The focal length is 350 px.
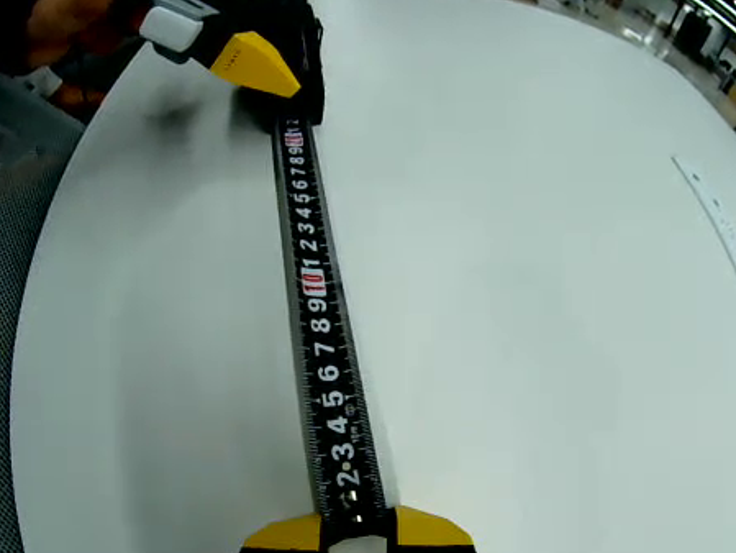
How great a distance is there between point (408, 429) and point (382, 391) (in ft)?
0.061

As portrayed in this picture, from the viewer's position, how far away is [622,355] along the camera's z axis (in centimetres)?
14.3

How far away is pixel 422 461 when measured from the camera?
12.0cm

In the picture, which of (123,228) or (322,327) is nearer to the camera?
(322,327)

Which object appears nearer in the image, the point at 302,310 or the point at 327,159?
the point at 302,310

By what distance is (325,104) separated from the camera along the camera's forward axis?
0.214 metres

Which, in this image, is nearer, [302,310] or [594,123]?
[302,310]

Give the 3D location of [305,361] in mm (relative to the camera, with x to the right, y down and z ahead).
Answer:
(-22, 30, 118)

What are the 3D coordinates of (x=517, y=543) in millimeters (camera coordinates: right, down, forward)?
(65, 108, 103)

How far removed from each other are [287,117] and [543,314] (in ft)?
0.592

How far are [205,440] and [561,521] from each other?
0.527ft

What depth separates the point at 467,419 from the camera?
0.421ft

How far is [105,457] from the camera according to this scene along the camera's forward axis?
112 mm

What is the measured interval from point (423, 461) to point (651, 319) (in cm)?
15.8

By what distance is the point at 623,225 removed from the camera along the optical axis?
0.182 metres

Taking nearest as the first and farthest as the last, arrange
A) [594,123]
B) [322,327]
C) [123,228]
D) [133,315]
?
1. [322,327]
2. [133,315]
3. [123,228]
4. [594,123]

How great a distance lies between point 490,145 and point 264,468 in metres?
0.216

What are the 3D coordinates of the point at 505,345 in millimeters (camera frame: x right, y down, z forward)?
(61, 29, 143)

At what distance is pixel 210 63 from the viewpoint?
14.6 centimetres

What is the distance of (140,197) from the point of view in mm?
179

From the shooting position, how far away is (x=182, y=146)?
198 millimetres

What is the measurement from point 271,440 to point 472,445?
3.23 inches

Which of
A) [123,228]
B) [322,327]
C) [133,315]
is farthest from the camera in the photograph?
[123,228]
